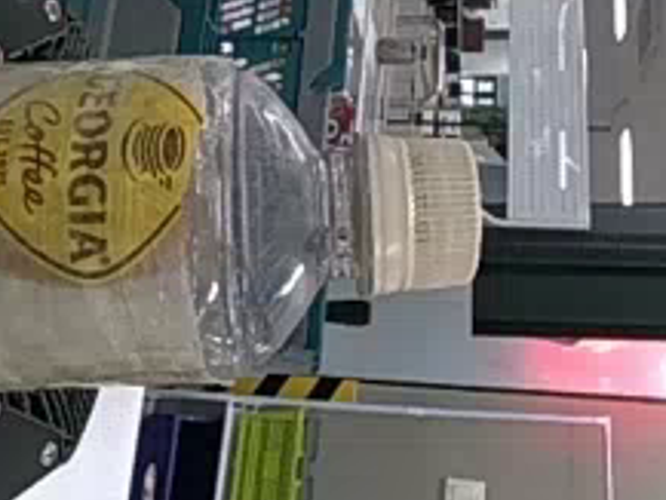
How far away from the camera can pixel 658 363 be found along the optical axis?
7.003 feet

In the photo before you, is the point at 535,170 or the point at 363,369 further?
the point at 363,369

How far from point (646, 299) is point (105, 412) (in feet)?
4.169

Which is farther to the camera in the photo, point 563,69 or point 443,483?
point 443,483

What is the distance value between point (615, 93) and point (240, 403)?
601.0 cm

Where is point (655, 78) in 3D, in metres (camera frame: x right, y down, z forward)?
(2.809, -1.500, 5.669)

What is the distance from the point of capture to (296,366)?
0.518 m

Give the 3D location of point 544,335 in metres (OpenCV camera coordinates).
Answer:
(0.520, 0.211, 1.631)

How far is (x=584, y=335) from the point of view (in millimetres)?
1604

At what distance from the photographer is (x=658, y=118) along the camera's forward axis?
5.569 meters

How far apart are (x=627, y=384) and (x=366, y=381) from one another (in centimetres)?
85.6

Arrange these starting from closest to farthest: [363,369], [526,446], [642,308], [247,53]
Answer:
[247,53] → [642,308] → [526,446] → [363,369]

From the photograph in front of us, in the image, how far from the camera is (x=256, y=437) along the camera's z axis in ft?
6.604

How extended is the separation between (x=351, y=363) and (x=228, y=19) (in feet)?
5.933

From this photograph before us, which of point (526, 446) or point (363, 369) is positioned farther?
point (363, 369)

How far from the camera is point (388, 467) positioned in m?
2.211

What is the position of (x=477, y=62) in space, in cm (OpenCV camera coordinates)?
(213.5, -277.7, 972.9)

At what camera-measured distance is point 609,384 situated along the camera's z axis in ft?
7.071

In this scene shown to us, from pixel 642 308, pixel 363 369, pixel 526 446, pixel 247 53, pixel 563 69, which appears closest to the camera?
pixel 247 53

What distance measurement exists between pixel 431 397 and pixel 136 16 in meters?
2.089

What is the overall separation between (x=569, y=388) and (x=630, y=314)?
2.283 feet

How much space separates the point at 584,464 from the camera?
2092 millimetres

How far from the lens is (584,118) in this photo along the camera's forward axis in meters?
1.646
